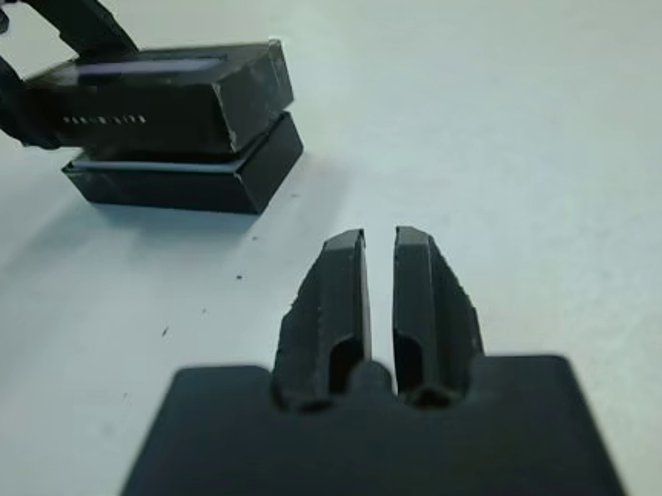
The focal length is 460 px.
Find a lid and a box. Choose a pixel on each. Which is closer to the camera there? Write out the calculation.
Lid: pixel (169, 95), depth ≈ 17.4 cm
Box: pixel (185, 177), depth ≈ 19.6 cm
Depths: 17.4 < 19.6
Closer to the camera: lid
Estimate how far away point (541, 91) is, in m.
0.22
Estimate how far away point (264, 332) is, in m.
0.15
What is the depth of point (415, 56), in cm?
27.4
